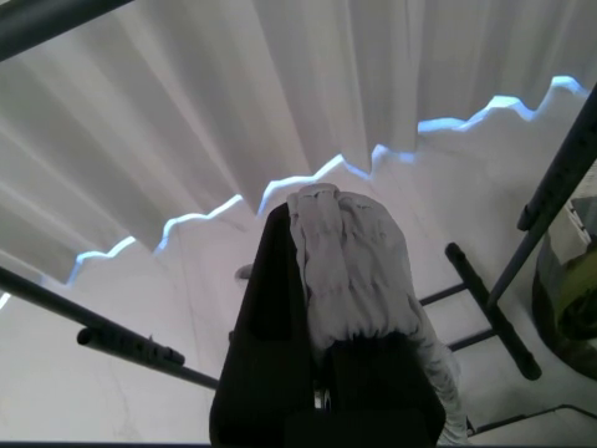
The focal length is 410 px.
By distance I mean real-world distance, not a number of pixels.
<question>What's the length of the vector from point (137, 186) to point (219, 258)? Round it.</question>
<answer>37 cm</answer>
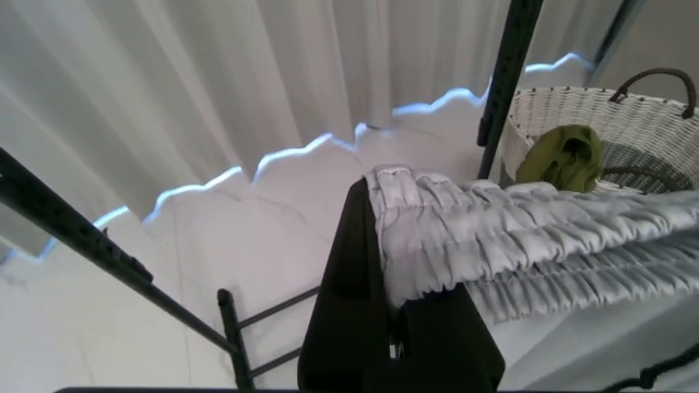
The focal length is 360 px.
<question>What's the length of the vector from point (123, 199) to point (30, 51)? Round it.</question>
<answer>50 cm</answer>
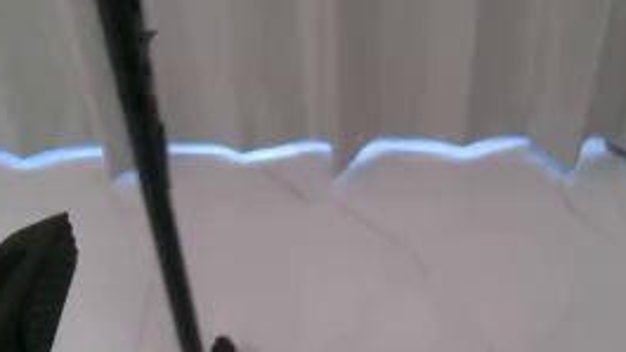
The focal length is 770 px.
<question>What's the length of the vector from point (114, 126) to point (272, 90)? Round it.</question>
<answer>29 cm</answer>
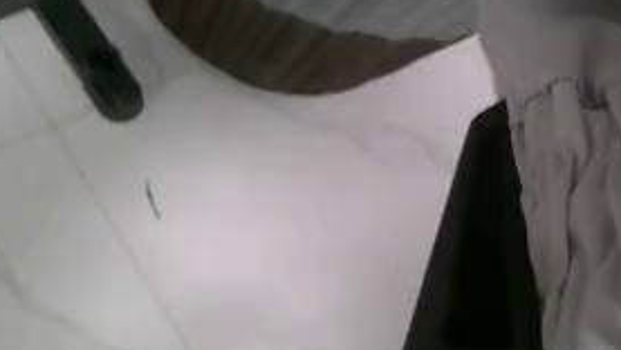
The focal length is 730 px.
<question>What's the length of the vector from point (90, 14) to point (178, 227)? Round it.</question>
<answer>21 cm</answer>
